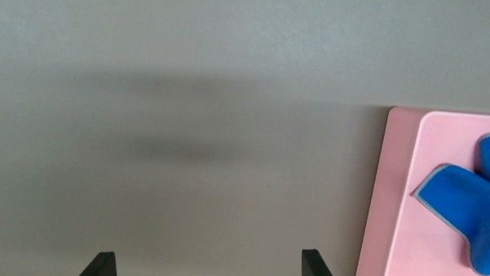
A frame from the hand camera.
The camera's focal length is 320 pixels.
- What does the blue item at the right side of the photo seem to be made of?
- Soft fabric
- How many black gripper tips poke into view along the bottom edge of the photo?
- Two black gripper tips are visible.
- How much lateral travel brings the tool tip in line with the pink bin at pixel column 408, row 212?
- Right 28 centimeters
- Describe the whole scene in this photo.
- A mostly bare, smooth grey surface fills the view, with faint shadows on it. At the right edge is part of a pink container holding blue fabric, and two dark gripper tips show at the bottom.
